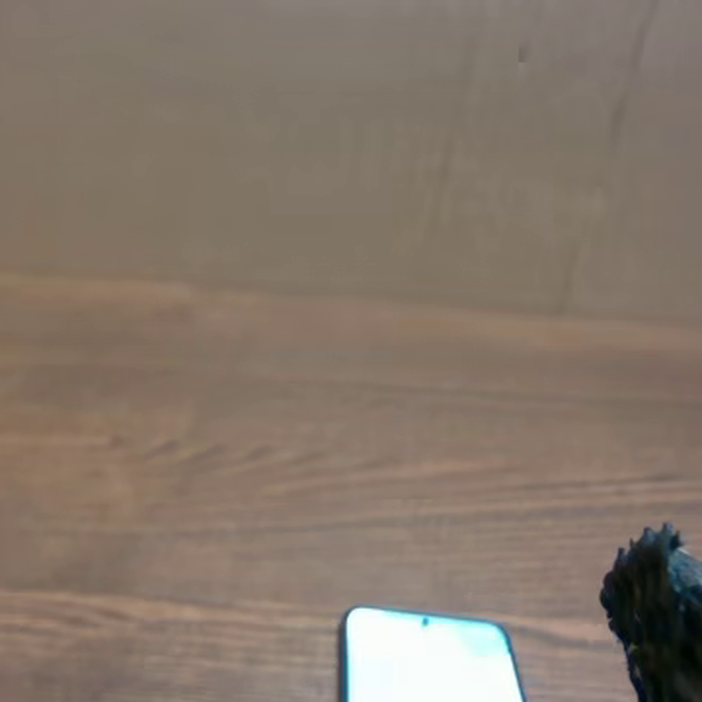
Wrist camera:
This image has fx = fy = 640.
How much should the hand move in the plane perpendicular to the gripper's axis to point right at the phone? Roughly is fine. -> 7 cm right; 17 cm down
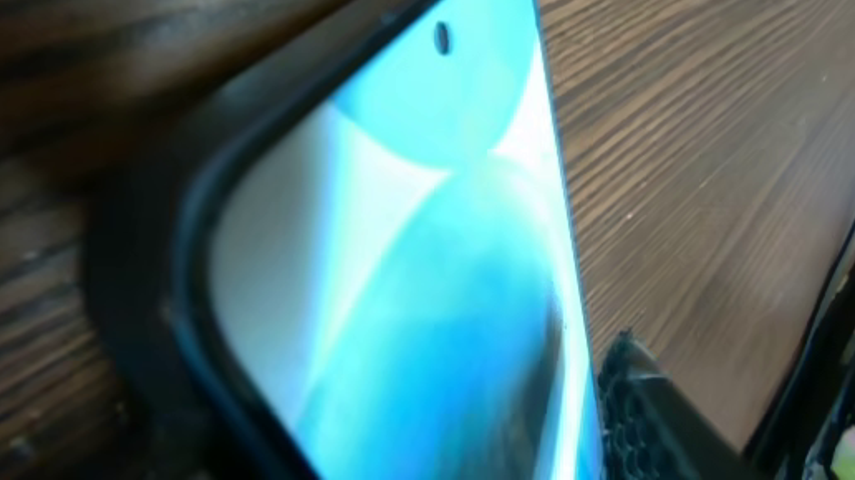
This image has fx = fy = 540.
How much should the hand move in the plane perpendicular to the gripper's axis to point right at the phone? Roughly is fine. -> 1 cm left; 4 cm up
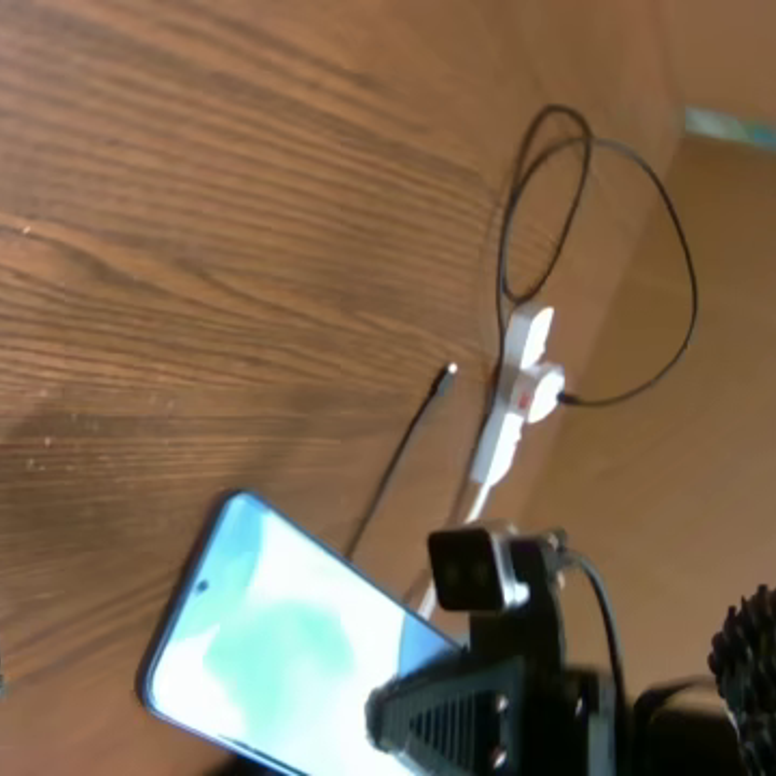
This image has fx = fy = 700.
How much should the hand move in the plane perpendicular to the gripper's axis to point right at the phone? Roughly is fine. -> 2 cm left; 11 cm down
